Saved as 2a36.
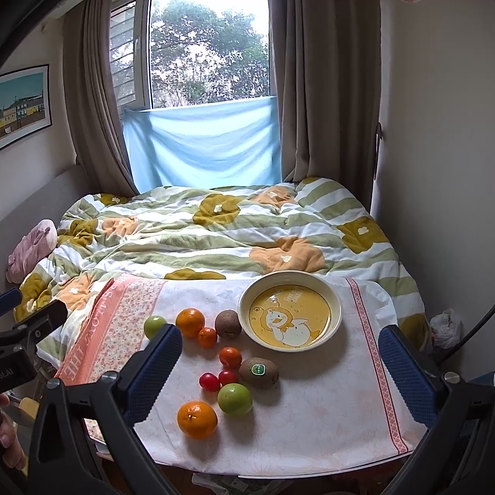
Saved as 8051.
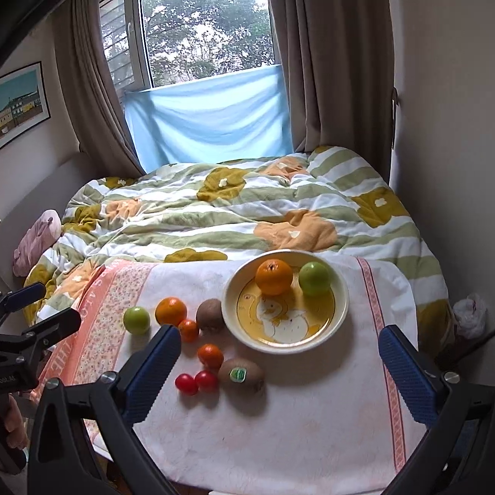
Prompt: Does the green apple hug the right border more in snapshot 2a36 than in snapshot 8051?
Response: No

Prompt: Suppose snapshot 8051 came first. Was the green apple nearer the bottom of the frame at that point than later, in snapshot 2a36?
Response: No

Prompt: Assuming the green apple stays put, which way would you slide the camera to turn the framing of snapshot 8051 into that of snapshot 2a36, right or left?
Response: Right

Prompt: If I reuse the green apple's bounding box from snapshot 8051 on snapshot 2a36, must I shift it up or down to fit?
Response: Down

